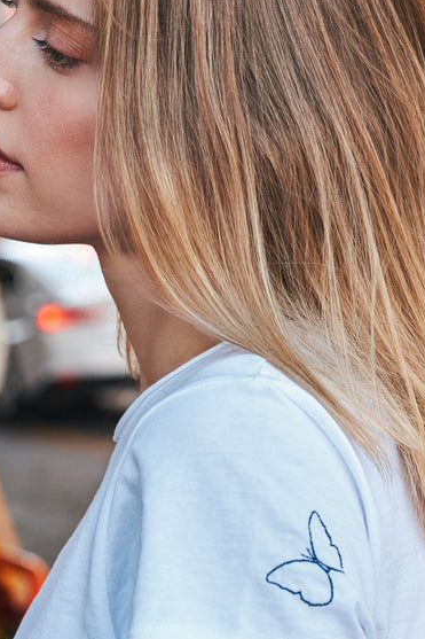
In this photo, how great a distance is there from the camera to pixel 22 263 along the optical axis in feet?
36.2

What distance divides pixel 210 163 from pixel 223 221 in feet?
0.12

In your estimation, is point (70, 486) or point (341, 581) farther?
point (70, 486)

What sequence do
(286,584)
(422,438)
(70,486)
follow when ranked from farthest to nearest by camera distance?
1. (70,486)
2. (422,438)
3. (286,584)

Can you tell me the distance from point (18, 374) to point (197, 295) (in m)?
10.1

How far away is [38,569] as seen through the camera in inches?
118

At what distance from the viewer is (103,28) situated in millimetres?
920

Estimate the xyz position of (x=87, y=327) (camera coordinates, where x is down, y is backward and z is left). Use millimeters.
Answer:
(61, -10813, 929)

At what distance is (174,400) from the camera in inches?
31.6

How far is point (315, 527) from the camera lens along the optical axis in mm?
752

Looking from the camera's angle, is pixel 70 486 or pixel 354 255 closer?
pixel 354 255

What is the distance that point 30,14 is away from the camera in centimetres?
99

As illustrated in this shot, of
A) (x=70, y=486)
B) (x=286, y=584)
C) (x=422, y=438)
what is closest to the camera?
(x=286, y=584)

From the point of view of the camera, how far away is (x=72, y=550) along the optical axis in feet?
2.80

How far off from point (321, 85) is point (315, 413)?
0.77 feet

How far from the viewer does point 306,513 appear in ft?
2.46

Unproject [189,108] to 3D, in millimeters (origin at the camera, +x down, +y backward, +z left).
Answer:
(-127, -896, 14)

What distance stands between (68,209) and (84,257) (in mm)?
9604

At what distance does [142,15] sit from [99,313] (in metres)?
10.1

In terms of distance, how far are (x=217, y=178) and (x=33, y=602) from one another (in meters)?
0.28

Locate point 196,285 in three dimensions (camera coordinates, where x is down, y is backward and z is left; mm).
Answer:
(-20, -876, 10)

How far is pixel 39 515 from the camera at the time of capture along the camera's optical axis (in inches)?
282

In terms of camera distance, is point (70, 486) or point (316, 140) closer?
point (316, 140)
